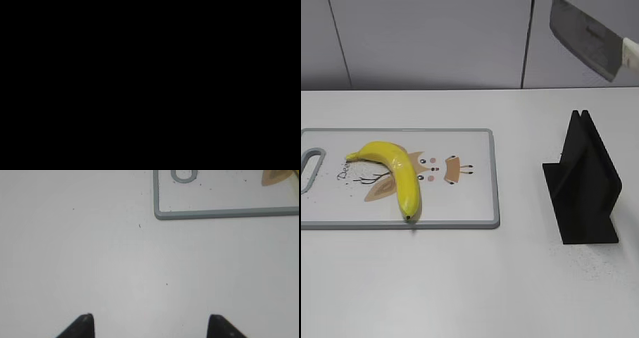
Required end-effector translation to the board seen at x=233, y=212? Round it. Tell me briefly.
Roughly 12 centimetres right, 0 centimetres up and 29 centimetres forward.
